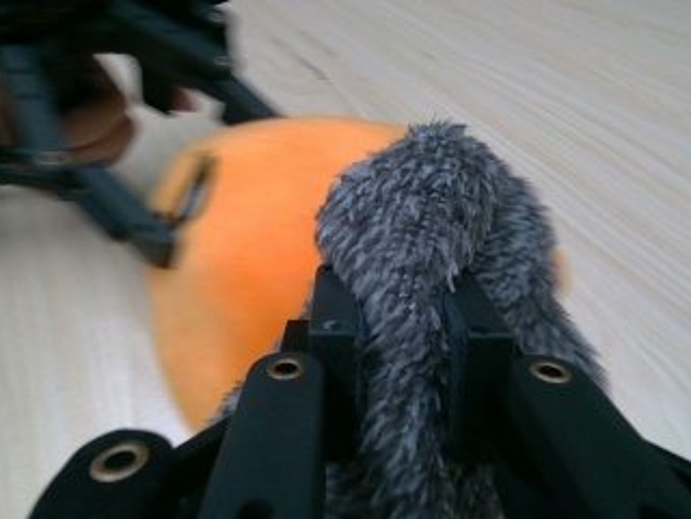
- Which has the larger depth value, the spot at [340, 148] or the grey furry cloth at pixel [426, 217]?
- That would be the spot at [340, 148].
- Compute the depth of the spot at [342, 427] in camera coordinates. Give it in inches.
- The spot at [342, 427] sits about 2.9 inches away.
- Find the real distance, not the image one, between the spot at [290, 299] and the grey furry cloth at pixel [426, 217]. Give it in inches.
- Around 1.6 inches, point to point.
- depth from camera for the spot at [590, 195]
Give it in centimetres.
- Somewhere near 25.6 centimetres.
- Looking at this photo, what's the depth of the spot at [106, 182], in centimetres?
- The spot at [106, 182] sits about 14.6 centimetres away.
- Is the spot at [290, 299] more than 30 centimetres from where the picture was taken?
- No
